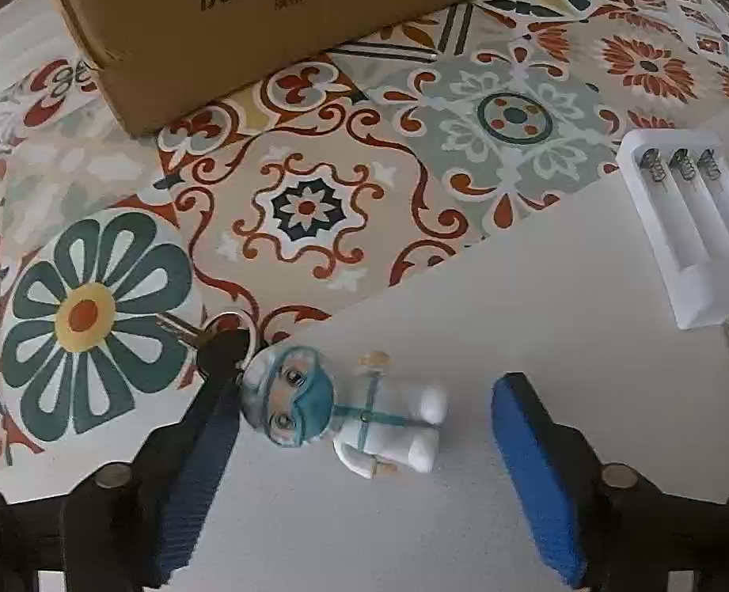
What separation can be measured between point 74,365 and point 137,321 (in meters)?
0.029

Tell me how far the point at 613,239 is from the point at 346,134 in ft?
0.354

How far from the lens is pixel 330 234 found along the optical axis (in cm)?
16.1

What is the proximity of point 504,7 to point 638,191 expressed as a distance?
145 mm

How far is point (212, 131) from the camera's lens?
0.640ft

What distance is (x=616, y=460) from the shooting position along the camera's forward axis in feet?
0.375

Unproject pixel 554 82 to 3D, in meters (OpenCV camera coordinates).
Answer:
(0.085, -0.093, 0.189)

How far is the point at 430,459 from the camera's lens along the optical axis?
0.113 m

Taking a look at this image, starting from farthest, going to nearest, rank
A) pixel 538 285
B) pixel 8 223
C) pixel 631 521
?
pixel 8 223
pixel 538 285
pixel 631 521

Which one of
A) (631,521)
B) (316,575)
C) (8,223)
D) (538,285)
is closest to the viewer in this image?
(631,521)

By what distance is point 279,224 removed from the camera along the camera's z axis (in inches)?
6.53

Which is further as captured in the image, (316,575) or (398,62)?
(398,62)

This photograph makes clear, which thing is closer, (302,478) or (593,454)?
(593,454)

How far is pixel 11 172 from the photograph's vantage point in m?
0.208

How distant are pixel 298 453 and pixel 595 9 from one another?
0.270 metres

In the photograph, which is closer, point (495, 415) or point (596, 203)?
point (495, 415)

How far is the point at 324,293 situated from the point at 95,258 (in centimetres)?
9.6

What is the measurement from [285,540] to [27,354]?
11.9 cm

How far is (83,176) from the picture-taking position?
7.68 inches

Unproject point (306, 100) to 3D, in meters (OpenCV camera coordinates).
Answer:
(-0.025, -0.085, 0.199)

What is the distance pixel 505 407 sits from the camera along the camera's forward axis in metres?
0.106

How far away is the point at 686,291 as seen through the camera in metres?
0.123

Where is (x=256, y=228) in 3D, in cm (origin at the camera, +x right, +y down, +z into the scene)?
(-3.8, -2.3, 16.7)
